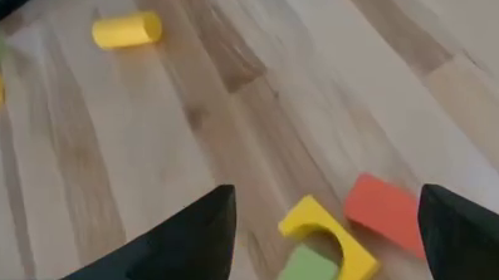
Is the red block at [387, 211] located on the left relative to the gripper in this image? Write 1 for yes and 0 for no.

0

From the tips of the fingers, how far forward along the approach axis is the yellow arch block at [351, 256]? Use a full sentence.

The remaining forward travel before the fingers are even with the yellow arch block at [351, 256] is 11 cm.

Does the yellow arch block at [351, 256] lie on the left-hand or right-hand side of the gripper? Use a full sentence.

Relative to my fingers, the yellow arch block at [351, 256] is on my right.

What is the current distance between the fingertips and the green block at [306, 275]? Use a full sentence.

The green block at [306, 275] lies roughly 16 cm from the fingertips.

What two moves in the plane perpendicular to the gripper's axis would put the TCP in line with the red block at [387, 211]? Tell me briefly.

Move the gripper 5 cm right and 8 cm down.

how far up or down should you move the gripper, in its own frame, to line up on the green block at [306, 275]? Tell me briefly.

Move 11 cm down.

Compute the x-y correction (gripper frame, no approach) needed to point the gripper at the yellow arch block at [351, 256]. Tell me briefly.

Move 3 cm right and 10 cm down.

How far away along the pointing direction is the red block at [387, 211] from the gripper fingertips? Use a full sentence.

Projected onto the approach axis, the distance from the fingertips to the red block at [387, 211] comes to 12 cm.

